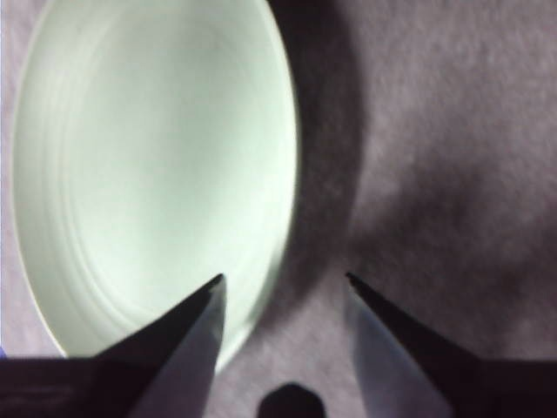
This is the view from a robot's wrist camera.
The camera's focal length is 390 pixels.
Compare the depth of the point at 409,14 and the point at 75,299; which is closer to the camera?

point at 409,14

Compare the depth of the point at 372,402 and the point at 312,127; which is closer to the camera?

point at 372,402

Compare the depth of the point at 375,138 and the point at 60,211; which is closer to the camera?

point at 375,138

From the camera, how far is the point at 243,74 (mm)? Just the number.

160

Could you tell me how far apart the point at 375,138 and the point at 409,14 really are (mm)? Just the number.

41

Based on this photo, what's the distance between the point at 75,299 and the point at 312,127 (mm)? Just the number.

162

